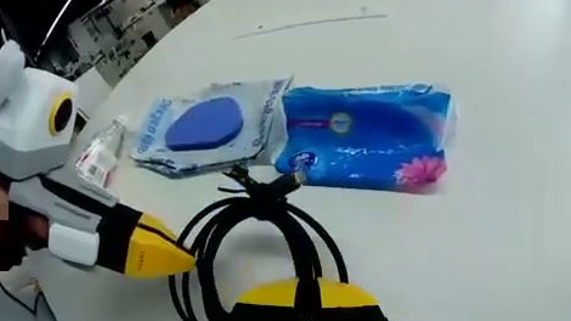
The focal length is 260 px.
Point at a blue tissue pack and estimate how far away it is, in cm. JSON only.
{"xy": [374, 138], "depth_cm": 19.3}
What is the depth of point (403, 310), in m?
0.126
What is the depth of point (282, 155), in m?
0.209
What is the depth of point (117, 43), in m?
3.446
